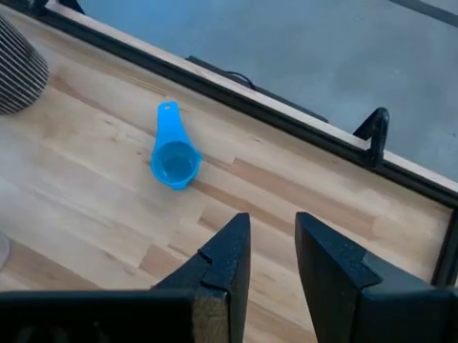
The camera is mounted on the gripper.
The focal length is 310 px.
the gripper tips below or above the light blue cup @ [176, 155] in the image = below
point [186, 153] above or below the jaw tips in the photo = above
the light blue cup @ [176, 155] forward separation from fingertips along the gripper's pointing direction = 33 cm
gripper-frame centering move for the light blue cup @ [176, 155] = left by 11 cm / down by 8 cm
